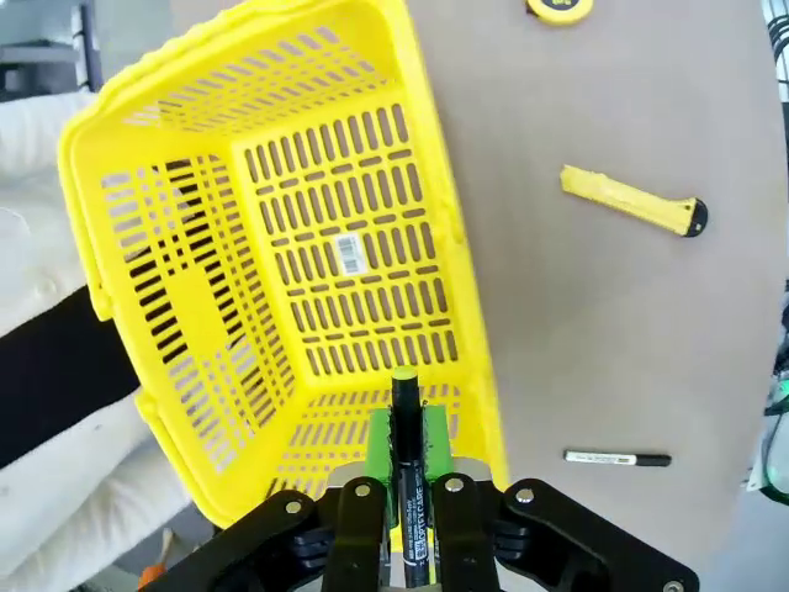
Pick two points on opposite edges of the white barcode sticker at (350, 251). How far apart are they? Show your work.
True size ≈ 4.0 cm
Opposite edges: (346, 233), (356, 274)
Size in the image = √((356 − 346)² + (274 − 233)²) = 42 px
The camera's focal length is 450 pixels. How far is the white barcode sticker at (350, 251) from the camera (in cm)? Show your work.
Distance = focal length × true size / size in the image = 450 × 4.0 / 42 = 42.9 cm
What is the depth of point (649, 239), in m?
0.359
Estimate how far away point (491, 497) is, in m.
0.105
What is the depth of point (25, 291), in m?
0.302
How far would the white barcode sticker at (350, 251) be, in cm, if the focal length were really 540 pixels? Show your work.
Distance = focal length × true size / size in the image = 540 × 4.0 / 42 = 51.4 cm
